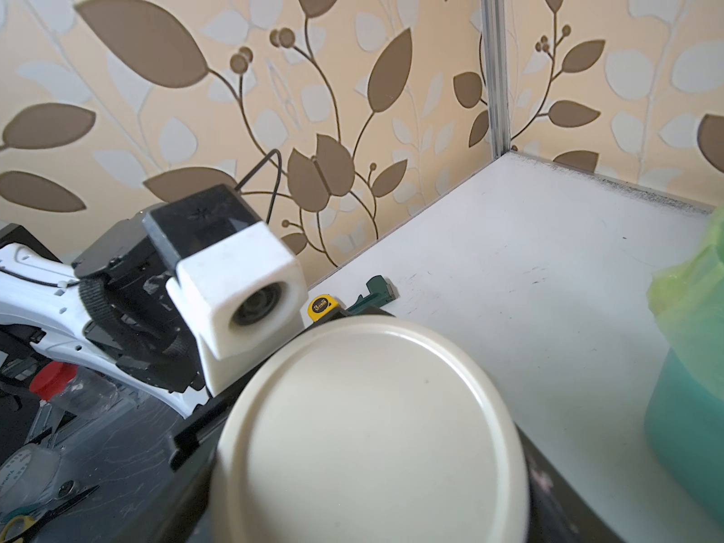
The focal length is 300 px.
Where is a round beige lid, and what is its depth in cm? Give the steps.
Location: (369, 445)
Endpoints: (224, 429), (515, 429)
Span in pixels = 515 - 224 = 291 px
True span ≈ 7.8 cm
Depth = focal length × true span / span in pixels = 300 × 7.8 / 291 = 8.0 cm
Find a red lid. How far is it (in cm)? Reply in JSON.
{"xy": [49, 381], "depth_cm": 60.0}
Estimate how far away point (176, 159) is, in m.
0.533
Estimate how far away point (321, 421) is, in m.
0.087
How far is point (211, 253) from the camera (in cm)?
9.5
